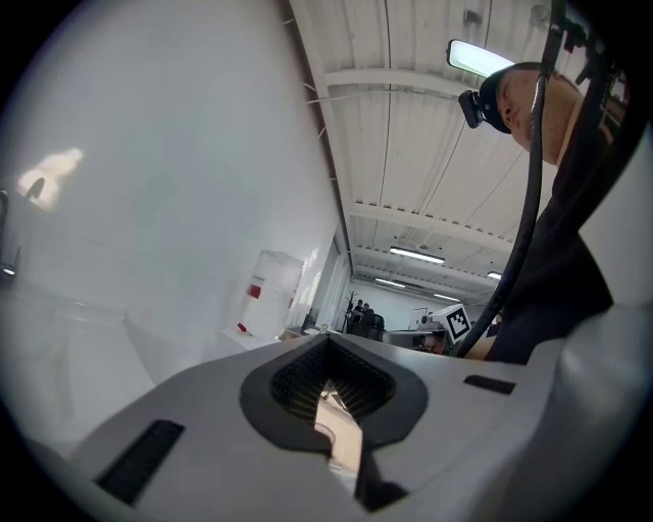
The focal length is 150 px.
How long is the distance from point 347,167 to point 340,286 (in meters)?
3.156

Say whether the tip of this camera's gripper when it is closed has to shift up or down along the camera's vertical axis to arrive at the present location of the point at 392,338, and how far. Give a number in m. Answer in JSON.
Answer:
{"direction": "down", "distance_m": 0.099}

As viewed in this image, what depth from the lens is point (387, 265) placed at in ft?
13.999

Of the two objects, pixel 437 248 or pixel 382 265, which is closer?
pixel 437 248

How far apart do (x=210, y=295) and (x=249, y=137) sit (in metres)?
0.940

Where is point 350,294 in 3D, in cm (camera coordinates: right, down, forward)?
(71.9, 102.1, 462.3)

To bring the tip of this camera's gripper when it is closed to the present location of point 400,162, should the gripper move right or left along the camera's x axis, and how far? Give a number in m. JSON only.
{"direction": "right", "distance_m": 0.886}

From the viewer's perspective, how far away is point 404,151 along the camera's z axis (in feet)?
4.711

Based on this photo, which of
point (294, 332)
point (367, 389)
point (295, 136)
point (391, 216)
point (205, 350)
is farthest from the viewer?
point (391, 216)

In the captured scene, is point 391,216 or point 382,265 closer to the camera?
point 391,216

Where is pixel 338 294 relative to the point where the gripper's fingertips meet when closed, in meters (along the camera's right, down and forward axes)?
(0.315, 0.903, 4.237)

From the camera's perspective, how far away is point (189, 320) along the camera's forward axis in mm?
619

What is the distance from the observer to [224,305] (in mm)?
849

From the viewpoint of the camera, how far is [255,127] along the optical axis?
70.9 cm

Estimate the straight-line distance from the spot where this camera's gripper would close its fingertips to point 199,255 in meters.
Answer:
0.838

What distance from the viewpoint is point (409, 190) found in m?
1.938

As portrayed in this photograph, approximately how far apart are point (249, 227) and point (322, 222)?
1.326m

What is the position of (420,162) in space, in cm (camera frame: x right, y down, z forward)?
(110.5, -116.0, 147.3)

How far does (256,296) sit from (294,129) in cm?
129.8

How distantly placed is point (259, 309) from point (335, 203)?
85.45 inches

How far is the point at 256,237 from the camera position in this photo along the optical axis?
1012 mm

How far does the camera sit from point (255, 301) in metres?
0.695

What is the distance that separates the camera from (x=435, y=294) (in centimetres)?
406.9

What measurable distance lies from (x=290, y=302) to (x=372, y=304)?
13.445 feet

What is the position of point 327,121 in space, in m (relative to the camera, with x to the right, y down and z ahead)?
(0.001, -1.371, 1.215)

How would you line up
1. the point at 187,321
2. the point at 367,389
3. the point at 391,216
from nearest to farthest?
the point at 367,389 < the point at 187,321 < the point at 391,216

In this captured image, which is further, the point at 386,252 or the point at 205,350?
the point at 386,252
